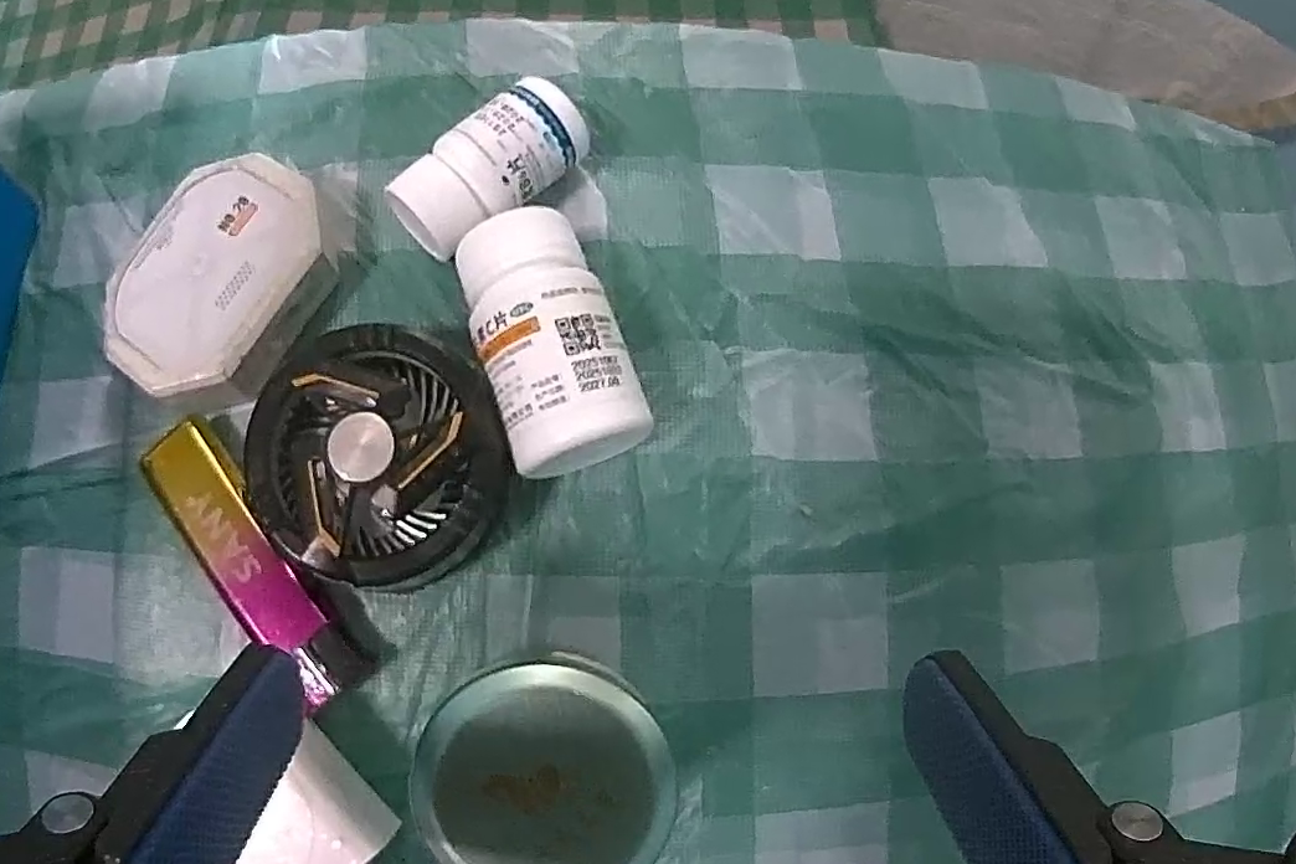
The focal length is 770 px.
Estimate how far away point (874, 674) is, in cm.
17.8
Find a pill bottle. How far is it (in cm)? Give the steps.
Position in the image: (554, 356)
Edge pixels: (481, 361), (613, 316)
Apparent size = √((613 - 481)² + (361 - 316)²) = 139 px
Real size ≈ 3.1 cm
Distance = focal length × real size / apparent size = 770 × 3.1 / 139 = 17.2 cm
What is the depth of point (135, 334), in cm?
16.8
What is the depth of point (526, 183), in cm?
18.4
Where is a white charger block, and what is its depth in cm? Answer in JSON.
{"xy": [325, 822], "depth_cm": 14.2}
